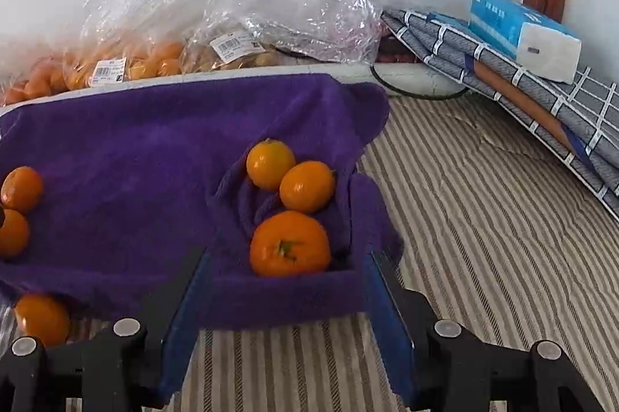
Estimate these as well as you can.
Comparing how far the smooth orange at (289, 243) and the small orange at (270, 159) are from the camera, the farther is the small orange.
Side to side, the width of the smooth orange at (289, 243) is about 1.6 inches.
